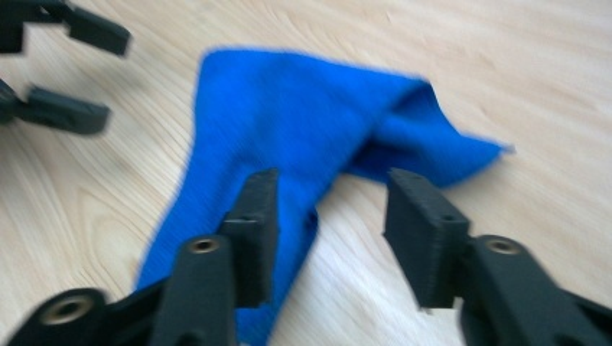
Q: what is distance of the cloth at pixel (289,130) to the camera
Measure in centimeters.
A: 19.8 cm
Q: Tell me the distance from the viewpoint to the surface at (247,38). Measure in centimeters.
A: 29.1 cm
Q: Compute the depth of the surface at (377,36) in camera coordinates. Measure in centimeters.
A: 27.9 cm
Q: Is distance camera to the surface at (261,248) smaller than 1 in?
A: no
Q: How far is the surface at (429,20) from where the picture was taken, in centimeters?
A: 28.9 cm
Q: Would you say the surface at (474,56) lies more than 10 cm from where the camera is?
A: yes
